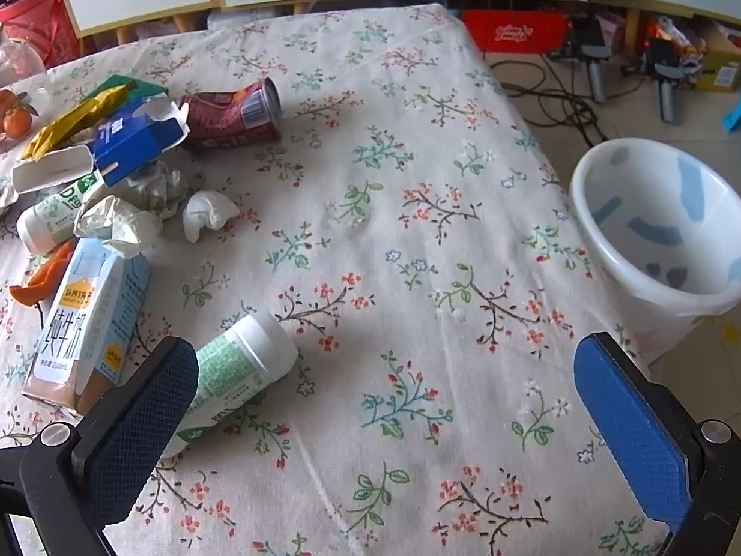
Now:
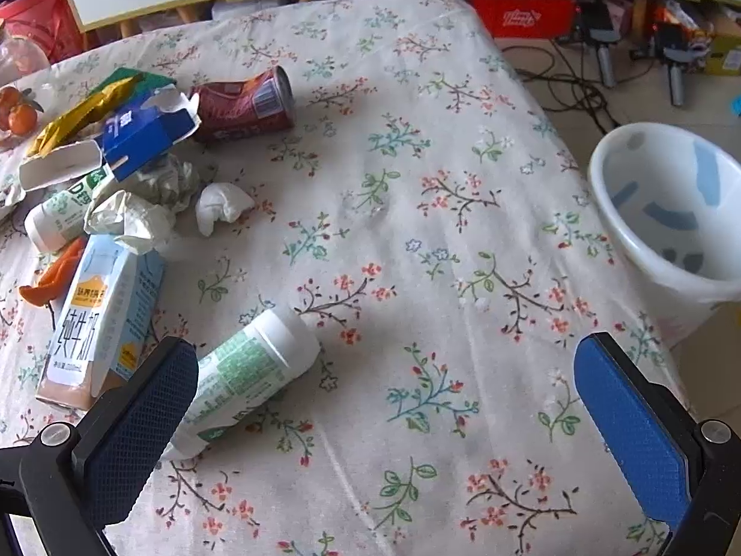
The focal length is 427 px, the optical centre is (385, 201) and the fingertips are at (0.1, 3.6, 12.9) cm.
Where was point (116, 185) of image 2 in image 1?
[106, 190]
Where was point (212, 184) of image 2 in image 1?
[199, 191]
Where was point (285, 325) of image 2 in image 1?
[265, 330]
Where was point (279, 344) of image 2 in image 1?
[258, 349]
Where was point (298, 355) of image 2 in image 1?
[276, 360]
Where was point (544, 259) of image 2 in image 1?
[522, 271]
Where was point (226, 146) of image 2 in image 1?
[214, 155]
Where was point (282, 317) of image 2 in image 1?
[262, 323]
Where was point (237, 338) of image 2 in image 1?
[218, 342]
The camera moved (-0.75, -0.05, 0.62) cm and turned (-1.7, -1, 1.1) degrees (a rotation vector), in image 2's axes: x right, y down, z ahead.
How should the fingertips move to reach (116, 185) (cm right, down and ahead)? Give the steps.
Same point in image 1: (106, 190)
Lens distortion: too large to triangulate
Depth ≈ 25.0 cm
Right of the camera ≈ -18.4 cm
Down from the camera ≈ -1.1 cm
From the fingertips = (right, down, depth) − fingertips = (-18.4, -1.1, 25.0) − (0.1, 3.6, 12.9) = (-18.5, -4.7, 12.1) cm
Would the fingertips close on that exact spot? no
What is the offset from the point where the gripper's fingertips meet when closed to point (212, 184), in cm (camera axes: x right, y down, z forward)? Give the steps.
Same point in image 1: (199, 191)
Lens distortion: small
Corrected for the turn = (199, 191) rotated by (1.7, 1, -1.1) degrees = (207, 182)
Shift in x = 207 − 212 = -5 px, too small to triangulate
Depth ≈ 28.4 cm
Right of the camera ≈ -12.3 cm
Down from the camera ≈ -1.3 cm
From the fingertips = (right, down, depth) − fingertips = (-12.3, -1.3, 28.4) − (0.1, 3.6, 12.9) = (-12.4, -4.9, 15.5) cm
Would the fingertips close on that exact spot? no
